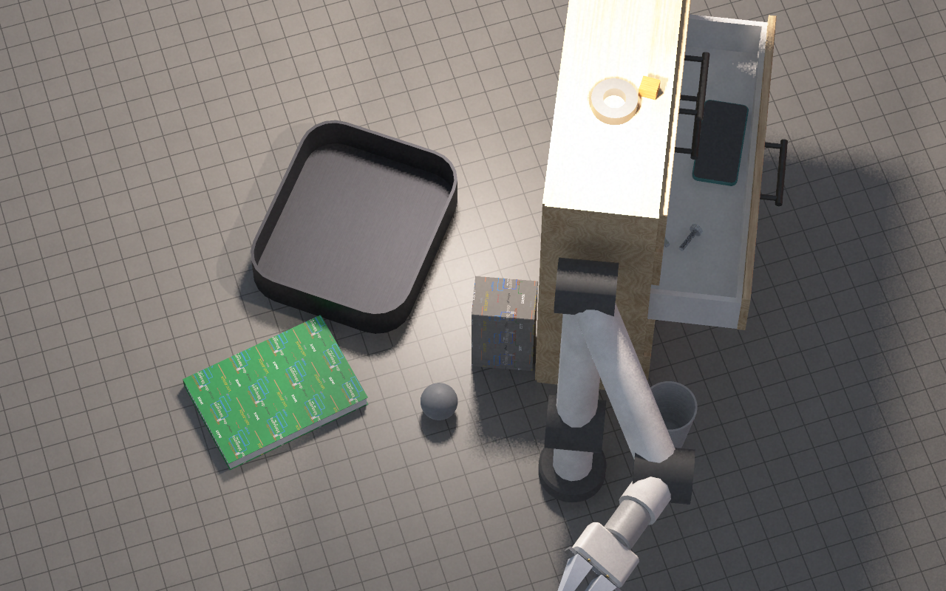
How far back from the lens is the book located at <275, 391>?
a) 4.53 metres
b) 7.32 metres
a
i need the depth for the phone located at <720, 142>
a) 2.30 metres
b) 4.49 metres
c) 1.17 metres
b
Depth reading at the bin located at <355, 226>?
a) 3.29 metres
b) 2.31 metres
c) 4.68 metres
c
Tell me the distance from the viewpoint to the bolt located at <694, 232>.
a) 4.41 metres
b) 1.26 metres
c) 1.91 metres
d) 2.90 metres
a
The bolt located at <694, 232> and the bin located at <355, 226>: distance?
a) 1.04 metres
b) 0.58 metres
b
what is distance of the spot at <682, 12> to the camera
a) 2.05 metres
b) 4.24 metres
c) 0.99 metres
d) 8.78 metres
b
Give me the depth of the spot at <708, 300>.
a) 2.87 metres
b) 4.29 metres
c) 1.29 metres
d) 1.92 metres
b
